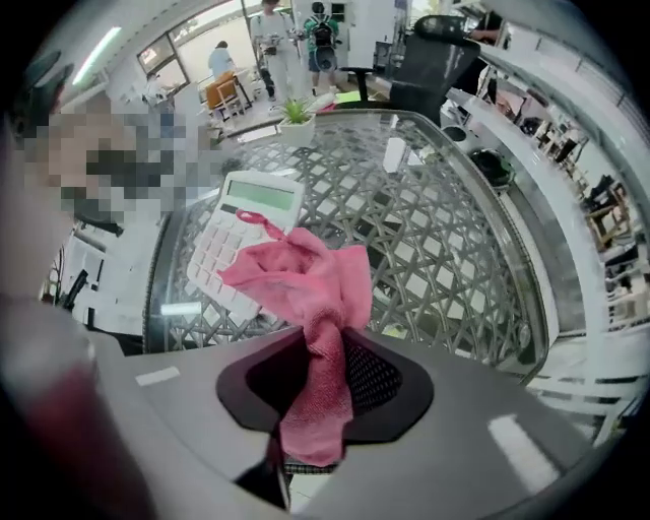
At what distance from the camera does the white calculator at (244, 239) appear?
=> approx. 156 mm
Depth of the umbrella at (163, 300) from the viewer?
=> No umbrella in view, so I can't say.
